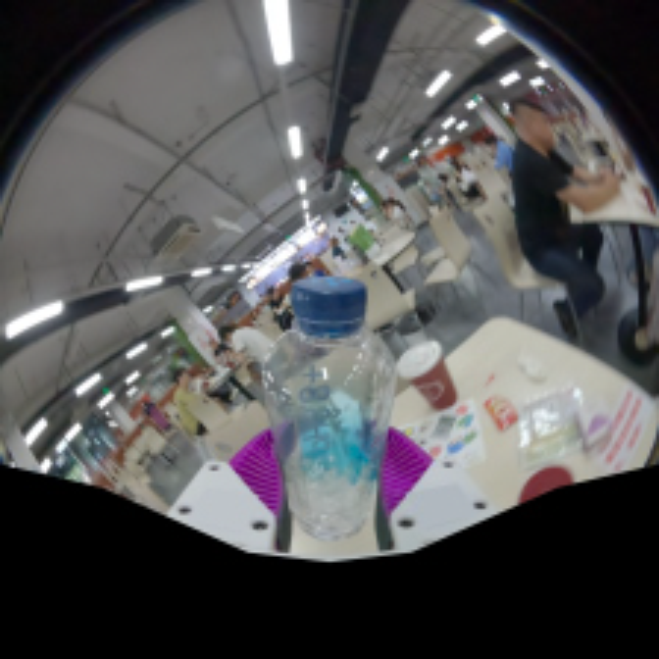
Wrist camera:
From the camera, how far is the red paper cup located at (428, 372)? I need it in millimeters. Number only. 414
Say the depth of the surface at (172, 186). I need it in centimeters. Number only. 292.7
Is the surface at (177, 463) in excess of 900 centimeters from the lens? no
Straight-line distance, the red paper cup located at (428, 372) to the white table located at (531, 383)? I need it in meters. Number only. 0.203
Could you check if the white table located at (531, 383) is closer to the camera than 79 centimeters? yes
